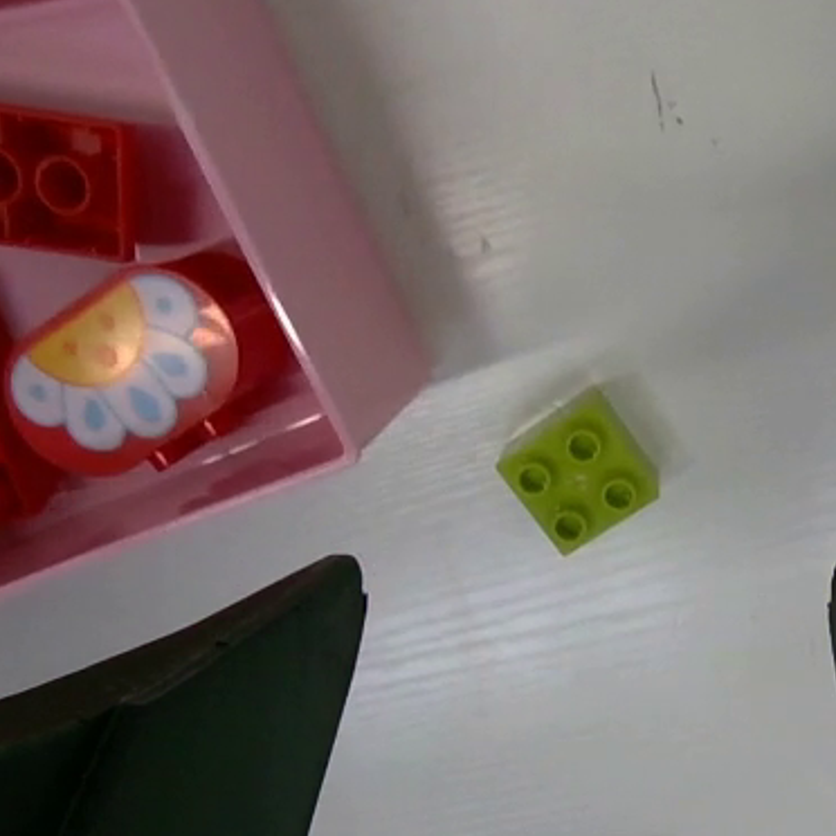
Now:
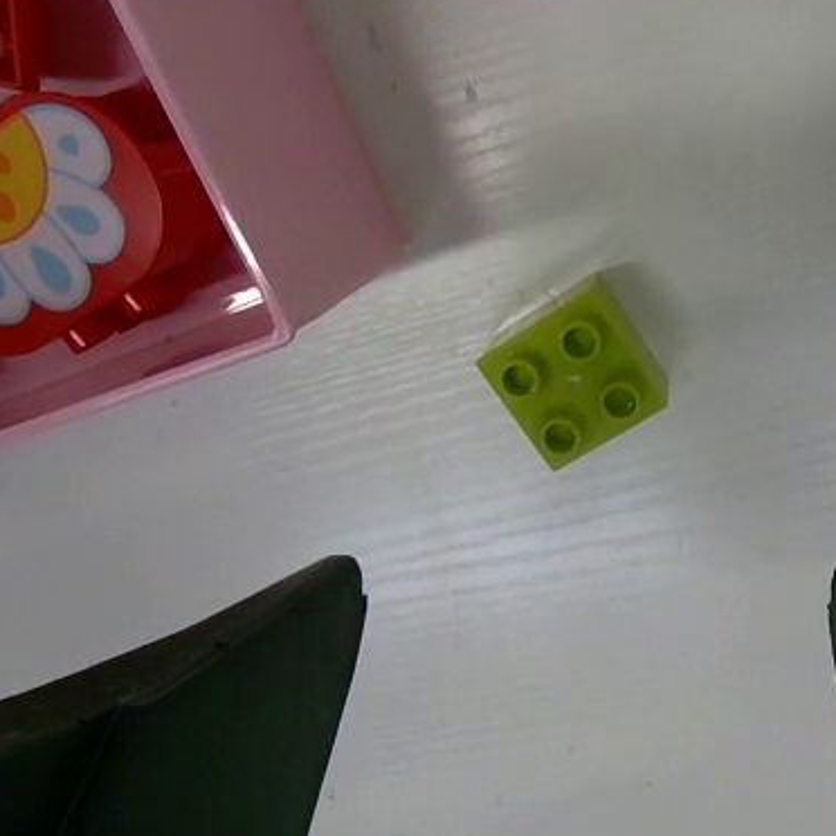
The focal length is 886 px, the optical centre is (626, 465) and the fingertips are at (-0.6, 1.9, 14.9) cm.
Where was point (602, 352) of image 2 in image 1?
[601, 454]
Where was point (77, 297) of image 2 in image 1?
[165, 426]
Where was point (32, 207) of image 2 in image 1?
[131, 355]
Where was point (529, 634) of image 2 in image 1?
[545, 702]
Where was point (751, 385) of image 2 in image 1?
[731, 475]
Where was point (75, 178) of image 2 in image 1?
[167, 331]
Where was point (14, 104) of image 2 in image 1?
[121, 276]
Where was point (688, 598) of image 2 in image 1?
[688, 663]
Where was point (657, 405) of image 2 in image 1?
[651, 496]
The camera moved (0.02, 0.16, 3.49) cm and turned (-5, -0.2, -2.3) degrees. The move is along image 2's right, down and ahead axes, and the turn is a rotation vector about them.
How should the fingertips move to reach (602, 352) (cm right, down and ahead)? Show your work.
Same point in image 1: (601, 454)
Lens distortion: small
Without the rotation = (601, 454) rotated by (5, 0.2, 2.3) degrees = (606, 375)
Disparity in y = 375 − 352 = 23 px
Pixels from centre = 375 − 465 = -90 px
Depth = (focal length × move down − pixels from centre × move ahead) ÷ disparity = (886 × 0.16 − (-90) × 3.49) ÷ 23 = (141.76 − (-314.1)) ÷ 23 = 455.86 ÷ 23 = 19.8 cm
Right of the camera = (x − centre x) × depth ÷ focal length = (602 − 626) × 19.8 ÷ 886 = -0.5 cm
Down from the camera = (y − centre y) × depth ÷ focal length = (352 − 465) × 19.8 ÷ 886 = -2.5 cm
From the fingertips = (right, down, depth) − fingertips = (-0.5, -2.5, 19.8) − (-0.6, 1.9, 14.9) = (0.1, -4.4, 4.9) cm
Would closing now pinch that exact spot? no
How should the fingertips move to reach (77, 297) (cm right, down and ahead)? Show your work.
Same point in image 1: (165, 426)
Lens distortion: small
Without the rotation = (165, 426) rotated by (5, 0.2, 2.3) degrees = (168, 330)
Disparity in x = 168 − 77 = 91 px
Pixels from centre = 168 − 626 = -458 px
Depth = (focal length × move right − pixels from centre × move ahead) ÷ disparity = (886 × 0.02 − (-458) × 3.49) ÷ 91 = (17.72 − (-1598.42)) ÷ 91 = 1616.14 ÷ 91 = 17.8 cm
Right of the camera ≈ -11.2 cm
Down from the camera ≈ -3.4 cm
From the fingertips = (right, down, depth) − fingertips = (-11.2, -3.4, 17.8) − (-0.6, 1.9, 14.9) = (-10.6, -5.3, 2.9) cm
Would closing now pinch that exact spot? no
